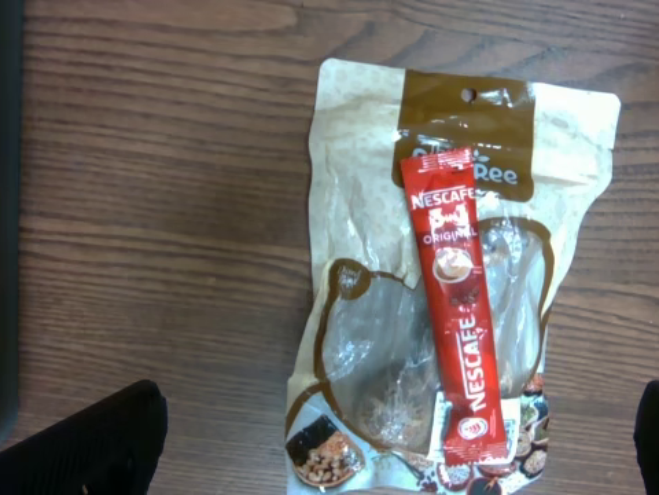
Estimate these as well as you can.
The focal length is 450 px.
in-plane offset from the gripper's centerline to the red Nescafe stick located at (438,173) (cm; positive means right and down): 2, -1
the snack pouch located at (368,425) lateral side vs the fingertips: left
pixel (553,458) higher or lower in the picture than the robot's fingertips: lower
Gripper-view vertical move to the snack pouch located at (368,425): down
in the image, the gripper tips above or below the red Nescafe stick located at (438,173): below
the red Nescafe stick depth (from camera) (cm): 21
